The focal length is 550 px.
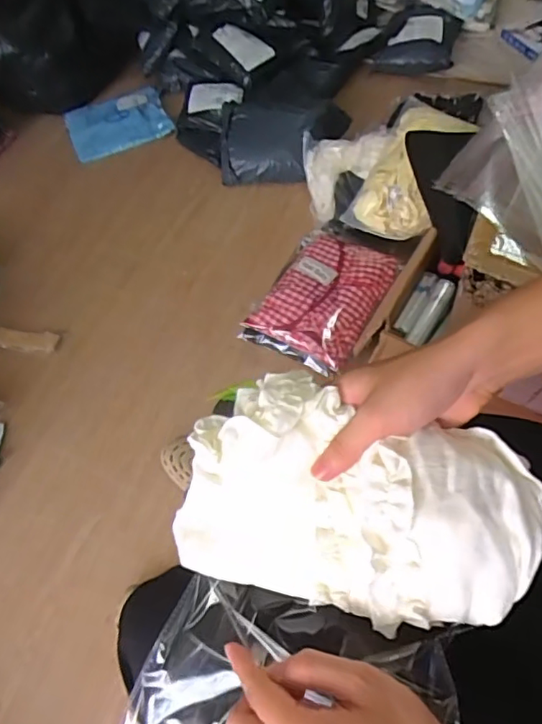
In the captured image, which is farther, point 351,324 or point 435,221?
point 351,324

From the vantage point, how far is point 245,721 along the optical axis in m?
0.329

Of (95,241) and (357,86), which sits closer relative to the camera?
(95,241)

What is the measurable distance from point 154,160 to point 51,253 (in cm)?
35.9

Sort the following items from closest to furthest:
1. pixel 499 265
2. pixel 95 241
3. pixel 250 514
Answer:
pixel 250 514, pixel 499 265, pixel 95 241

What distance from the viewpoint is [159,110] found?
61.19 inches

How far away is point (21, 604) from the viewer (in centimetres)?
96.9

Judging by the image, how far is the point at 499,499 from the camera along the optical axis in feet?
1.129

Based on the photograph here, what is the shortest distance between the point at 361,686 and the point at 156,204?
1.269 m

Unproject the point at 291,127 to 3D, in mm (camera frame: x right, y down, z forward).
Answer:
(51, -584, 1383)

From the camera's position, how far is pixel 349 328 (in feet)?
3.539

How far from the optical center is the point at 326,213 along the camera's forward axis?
4.327 ft

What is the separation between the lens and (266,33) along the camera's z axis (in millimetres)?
1476

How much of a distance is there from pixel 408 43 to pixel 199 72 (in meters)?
0.591

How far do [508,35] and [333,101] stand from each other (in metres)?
0.580

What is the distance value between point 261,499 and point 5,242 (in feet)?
4.133

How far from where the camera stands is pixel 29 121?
63.39 inches

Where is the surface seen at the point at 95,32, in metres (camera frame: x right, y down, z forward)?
(-0.479, -0.899, 1.511)

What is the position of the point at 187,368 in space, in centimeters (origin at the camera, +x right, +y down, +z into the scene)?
(-17.5, 1.4, 116.6)

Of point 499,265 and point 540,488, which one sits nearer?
point 540,488

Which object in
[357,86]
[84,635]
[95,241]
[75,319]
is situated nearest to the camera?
[84,635]

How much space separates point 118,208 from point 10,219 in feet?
0.931

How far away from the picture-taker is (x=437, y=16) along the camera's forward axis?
5.104 feet
